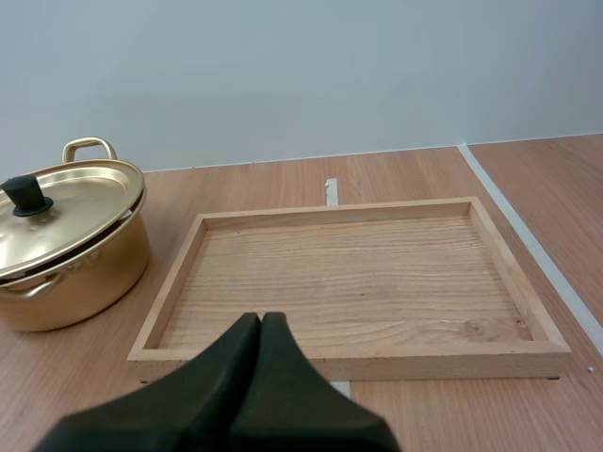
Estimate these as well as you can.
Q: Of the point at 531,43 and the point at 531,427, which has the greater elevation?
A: The point at 531,43.
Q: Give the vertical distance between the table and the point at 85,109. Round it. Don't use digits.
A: Four inches.
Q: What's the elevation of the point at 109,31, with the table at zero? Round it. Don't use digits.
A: Seven inches.
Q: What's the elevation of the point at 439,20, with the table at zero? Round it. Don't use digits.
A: Six inches.
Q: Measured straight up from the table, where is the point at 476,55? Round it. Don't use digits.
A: Four inches.
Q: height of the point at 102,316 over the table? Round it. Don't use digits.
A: Zero inches.
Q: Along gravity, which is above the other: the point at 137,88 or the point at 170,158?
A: The point at 137,88.
